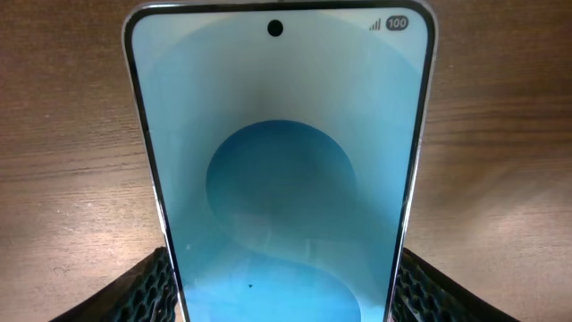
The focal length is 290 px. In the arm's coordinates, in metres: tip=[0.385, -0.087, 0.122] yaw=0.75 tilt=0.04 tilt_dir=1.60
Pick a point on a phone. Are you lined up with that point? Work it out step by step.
Phone: at (281, 86)
Going straight down, the gripper lands at: (283, 264)
Gap right in the picture ≈ -0.001 m
Gap up in the picture ≈ 0.058 m
Picture right, in the arm's axes = (cos(yaw), sin(yaw)) = (cos(0.75), sin(0.75)) = (0.732, 0.682)
Picture up, in the arm's axes = (-sin(yaw), cos(yaw)) = (-0.682, 0.732)
Move = gap right × picture right + gap up × picture up = -0.001 × (0.732, 0.682) + 0.058 × (-0.682, 0.732) = (-0.040, 0.042) m
New position = tip + move = (0.385, -0.087) + (-0.040, 0.042) = (0.345, -0.045) m
Distance to move = √((-0.040)² + 0.042²) = 0.058 m
Lined up (within 0.02 m)? 0.058 ≥ 0.02, so no
